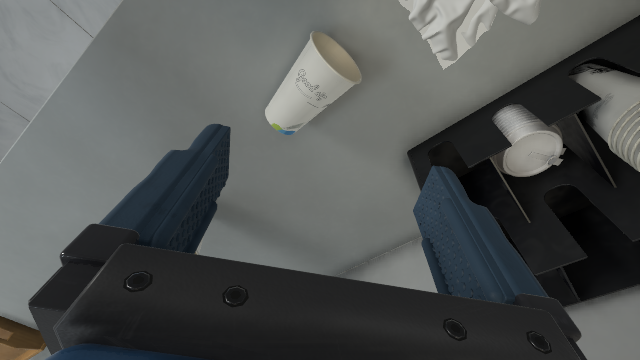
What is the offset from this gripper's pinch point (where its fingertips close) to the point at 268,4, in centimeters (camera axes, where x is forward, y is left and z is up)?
(26.7, 7.3, 23.0)

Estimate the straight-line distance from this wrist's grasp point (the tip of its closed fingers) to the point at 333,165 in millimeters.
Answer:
427

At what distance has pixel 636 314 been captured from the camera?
0.397 m

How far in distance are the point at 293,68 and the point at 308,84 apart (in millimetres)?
36

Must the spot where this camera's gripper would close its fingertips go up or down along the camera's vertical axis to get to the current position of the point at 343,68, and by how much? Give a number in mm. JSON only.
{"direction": "up", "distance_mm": 158}

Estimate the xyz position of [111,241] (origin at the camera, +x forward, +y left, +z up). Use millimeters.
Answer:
(74, 49, -14)

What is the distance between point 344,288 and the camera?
65 mm

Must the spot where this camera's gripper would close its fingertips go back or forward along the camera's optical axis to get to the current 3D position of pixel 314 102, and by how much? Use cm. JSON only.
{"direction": "forward", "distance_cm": 27.4}

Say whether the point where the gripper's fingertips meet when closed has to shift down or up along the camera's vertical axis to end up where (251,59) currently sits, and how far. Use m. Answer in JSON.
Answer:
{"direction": "up", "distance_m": 0.173}

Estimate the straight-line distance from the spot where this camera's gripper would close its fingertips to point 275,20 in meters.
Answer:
0.358

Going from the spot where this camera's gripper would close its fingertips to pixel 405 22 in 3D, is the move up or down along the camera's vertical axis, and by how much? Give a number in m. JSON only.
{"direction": "up", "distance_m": 0.211}

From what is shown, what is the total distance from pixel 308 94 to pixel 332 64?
0.262ft

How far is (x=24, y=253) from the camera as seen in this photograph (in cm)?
75.3

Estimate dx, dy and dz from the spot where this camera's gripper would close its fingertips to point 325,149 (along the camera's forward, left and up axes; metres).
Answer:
(0.405, -0.006, 0.050)

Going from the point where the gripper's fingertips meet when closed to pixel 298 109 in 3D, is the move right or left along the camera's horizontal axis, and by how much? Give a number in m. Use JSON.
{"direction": "left", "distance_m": 0.034}

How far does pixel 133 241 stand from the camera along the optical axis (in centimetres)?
7.7

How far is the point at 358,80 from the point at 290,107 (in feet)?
0.328

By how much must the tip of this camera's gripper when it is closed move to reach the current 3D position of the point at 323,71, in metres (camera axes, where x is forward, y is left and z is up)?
(0.238, 0.000, 0.130)

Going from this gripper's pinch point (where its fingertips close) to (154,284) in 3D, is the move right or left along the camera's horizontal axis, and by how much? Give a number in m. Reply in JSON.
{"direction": "left", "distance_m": 0.034}

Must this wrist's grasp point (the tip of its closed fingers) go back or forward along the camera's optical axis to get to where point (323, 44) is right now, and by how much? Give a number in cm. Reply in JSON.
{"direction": "forward", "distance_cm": 29.0}
